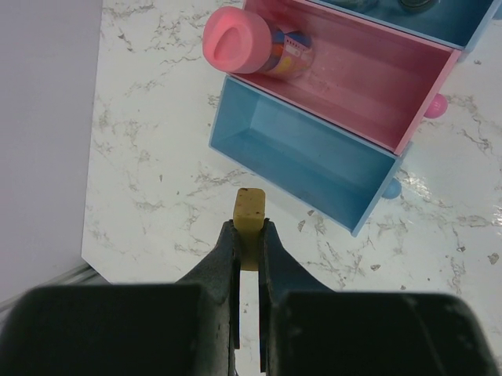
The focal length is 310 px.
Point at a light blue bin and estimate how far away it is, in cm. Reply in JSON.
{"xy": [314, 160], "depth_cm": 33.1}
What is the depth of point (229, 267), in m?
0.089
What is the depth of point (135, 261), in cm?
55.0
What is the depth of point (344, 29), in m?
0.283
